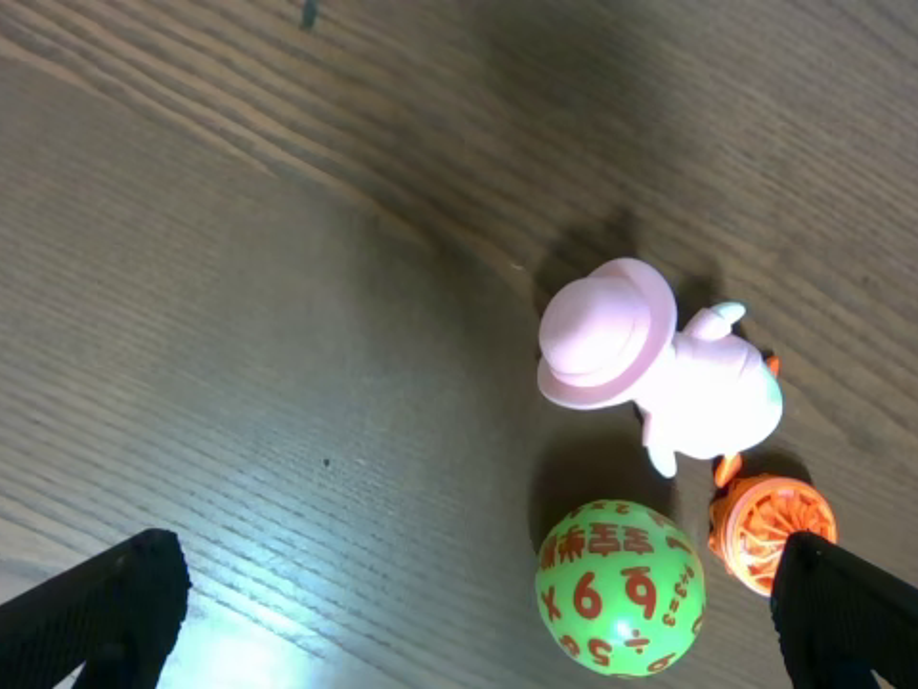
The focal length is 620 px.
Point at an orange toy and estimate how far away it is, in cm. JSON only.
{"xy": [767, 527], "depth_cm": 26.9}
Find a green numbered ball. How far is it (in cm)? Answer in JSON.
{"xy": [620, 588], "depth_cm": 22.0}
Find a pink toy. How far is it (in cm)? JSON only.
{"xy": [656, 364], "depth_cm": 22.8}
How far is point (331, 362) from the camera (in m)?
0.269
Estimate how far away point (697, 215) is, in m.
0.295
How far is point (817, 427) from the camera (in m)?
0.301
